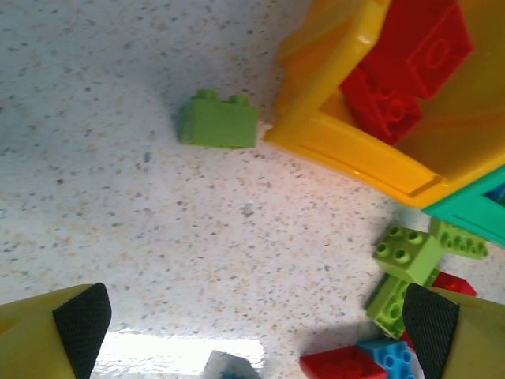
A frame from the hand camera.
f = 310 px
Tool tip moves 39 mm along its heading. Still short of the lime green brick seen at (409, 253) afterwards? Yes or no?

yes

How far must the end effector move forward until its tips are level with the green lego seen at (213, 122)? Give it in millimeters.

70 mm

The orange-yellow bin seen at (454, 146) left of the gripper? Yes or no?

no

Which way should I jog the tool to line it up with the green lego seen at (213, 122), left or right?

left

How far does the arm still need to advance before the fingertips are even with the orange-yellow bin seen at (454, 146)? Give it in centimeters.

10.8 cm

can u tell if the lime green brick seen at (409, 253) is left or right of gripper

right

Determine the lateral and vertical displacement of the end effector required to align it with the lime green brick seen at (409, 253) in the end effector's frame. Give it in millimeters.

right by 101 mm and down by 58 mm

